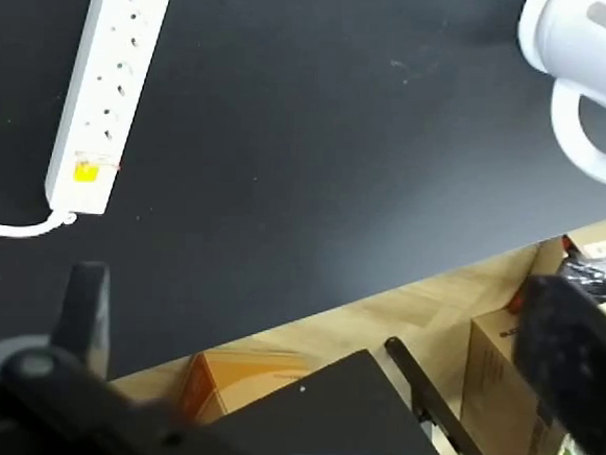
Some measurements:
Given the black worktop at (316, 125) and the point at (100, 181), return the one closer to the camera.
The point at (100, 181) is closer.

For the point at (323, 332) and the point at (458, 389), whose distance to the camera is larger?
That would be the point at (458, 389).

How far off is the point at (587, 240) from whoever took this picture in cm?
Somewhere near 226.0 cm.

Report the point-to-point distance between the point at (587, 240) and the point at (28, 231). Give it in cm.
Roughly 188.8 cm in a straight line.

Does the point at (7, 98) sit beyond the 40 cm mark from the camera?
yes

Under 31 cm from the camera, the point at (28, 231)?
no

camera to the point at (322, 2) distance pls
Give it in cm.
Approximately 67.0 cm.

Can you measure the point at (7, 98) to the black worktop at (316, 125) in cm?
My estimate is 29.3 cm.

